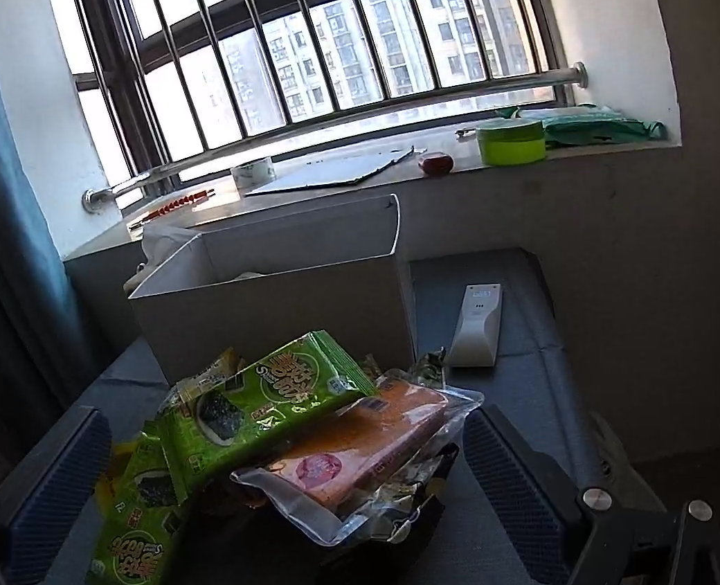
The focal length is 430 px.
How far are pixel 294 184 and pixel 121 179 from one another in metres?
0.628

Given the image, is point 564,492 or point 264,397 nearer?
point 564,492

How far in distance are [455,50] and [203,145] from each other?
27.92 inches

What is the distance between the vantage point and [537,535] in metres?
0.072

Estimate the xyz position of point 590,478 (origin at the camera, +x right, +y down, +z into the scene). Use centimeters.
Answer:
(16.6, 12.5, 24.4)

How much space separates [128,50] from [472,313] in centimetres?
119.5

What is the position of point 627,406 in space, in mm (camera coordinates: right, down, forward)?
(538, 217, 700)

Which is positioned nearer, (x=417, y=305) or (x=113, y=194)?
(x=417, y=305)

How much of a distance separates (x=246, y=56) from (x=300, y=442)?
100.7cm

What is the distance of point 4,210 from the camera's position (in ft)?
1.882

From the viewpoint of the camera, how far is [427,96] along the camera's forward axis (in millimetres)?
911

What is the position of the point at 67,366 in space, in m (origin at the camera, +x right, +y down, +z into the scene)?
(-0.588, 0.156, 0.710)

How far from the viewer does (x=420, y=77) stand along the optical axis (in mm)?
912

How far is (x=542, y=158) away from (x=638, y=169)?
16.3 cm

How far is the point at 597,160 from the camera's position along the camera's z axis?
523mm

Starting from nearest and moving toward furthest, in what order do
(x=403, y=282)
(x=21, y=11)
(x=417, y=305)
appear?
1. (x=403, y=282)
2. (x=417, y=305)
3. (x=21, y=11)

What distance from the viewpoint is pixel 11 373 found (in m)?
0.673

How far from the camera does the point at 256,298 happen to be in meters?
0.384

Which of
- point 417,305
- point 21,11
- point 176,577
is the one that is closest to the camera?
point 176,577

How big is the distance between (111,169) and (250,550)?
43.15 inches

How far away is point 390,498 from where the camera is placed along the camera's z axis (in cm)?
21.1

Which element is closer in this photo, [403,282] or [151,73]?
[403,282]

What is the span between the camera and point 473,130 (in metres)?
0.850
